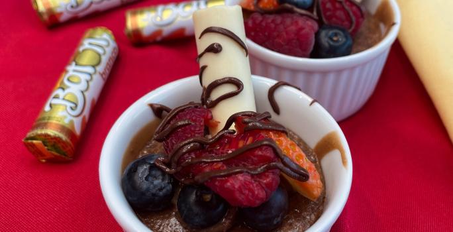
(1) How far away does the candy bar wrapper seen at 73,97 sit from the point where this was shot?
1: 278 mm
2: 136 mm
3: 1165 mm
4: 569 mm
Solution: 1: 278 mm
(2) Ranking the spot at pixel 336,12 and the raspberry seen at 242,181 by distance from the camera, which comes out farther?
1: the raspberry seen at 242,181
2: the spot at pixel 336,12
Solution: 2: the spot at pixel 336,12
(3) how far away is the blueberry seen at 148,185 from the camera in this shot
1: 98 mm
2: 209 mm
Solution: 2: 209 mm
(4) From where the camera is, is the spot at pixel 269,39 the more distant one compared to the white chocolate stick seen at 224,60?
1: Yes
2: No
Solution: 1: Yes
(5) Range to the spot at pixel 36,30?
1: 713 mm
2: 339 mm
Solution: 2: 339 mm
